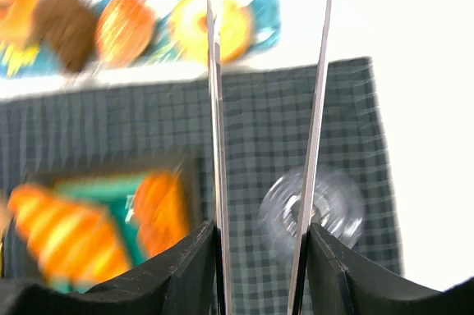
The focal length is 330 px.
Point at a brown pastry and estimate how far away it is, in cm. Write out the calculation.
Location: (64, 24)
Endpoints: (49, 45), (87, 9)
Span in the image = sqrt((87 - 49)**2 + (45 - 9)**2) = 52 px
Physical span ~ 5.8 cm
Distance from the camera = focal length * physical span / span in the image = 330 * 5.8 / 52 = 36.8 cm
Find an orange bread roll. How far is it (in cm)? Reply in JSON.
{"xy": [126, 22], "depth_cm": 34.5}
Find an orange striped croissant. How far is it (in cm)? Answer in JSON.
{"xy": [74, 241], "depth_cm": 31.9}
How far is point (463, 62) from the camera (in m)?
0.355
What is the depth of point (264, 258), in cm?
35.3
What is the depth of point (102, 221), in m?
0.341
